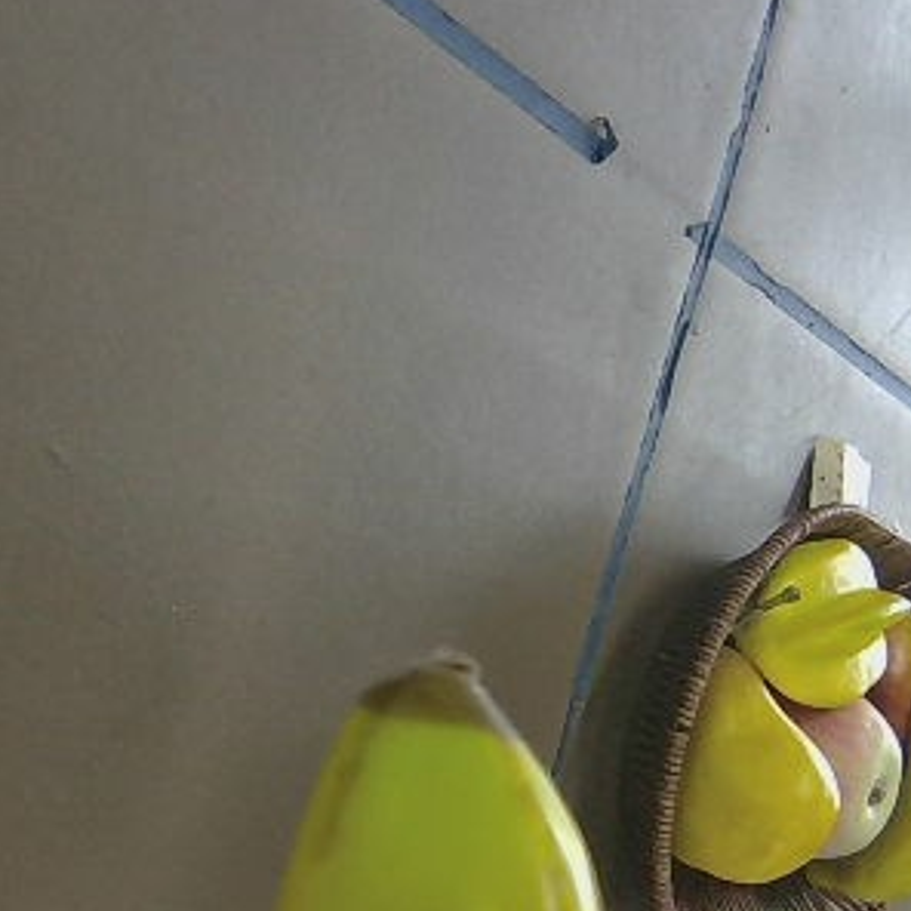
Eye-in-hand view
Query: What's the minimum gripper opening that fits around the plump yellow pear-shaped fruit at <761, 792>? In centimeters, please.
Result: 6.7 cm
